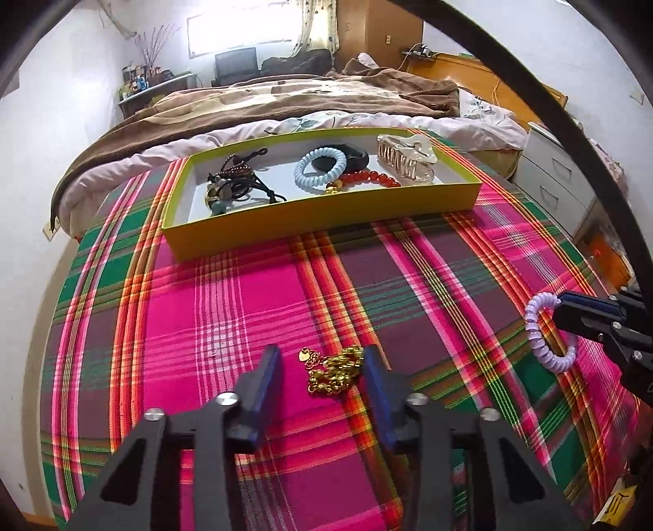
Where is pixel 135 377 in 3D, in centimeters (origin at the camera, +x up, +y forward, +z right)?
(-5.6, 11.4, -11.5)

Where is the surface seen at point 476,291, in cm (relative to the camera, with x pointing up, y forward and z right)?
(-0.4, 15.6, 10.9)

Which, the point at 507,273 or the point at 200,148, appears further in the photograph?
the point at 200,148

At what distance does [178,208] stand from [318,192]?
12.8 centimetres

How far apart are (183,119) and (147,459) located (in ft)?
3.17

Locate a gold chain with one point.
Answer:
(335, 372)

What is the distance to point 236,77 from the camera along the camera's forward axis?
5.671 ft

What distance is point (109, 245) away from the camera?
0.618 ft

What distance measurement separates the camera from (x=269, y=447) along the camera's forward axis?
0.10 metres

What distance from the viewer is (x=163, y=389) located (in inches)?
4.41

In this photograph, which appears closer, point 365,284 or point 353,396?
point 353,396

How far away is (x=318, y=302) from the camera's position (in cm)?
15.1

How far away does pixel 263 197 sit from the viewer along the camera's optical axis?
217mm

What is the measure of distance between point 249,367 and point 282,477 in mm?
60

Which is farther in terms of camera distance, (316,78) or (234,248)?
(316,78)

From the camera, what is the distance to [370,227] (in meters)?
0.20

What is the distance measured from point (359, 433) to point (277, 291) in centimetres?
9.6

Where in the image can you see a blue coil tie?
(320, 170)

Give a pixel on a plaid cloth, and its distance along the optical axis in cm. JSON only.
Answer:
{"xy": [253, 311], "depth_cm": 14.6}

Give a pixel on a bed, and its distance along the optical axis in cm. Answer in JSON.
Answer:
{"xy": [286, 102], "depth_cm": 69.9}

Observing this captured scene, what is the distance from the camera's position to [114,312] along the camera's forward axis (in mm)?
141
